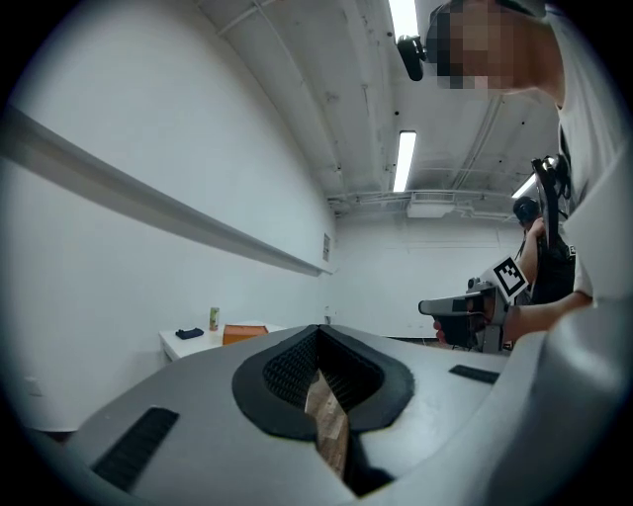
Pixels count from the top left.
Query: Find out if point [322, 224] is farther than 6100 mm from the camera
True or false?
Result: False
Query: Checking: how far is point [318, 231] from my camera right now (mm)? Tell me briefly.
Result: The distance from the camera to point [318, 231] is 2737 mm.
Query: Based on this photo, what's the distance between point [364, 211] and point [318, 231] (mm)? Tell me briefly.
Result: Straight-line distance, point [364, 211] to point [318, 231]: 1758 mm.
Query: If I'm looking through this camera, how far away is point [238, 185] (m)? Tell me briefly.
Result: Looking through the camera, point [238, 185] is about 1.048 m away.
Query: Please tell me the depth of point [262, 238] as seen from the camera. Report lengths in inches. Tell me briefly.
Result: Along the camera's viewing axis, point [262, 238] is 52.0 in out.
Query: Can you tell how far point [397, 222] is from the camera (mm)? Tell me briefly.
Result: The z-distance from the camera to point [397, 222] is 3451 mm.
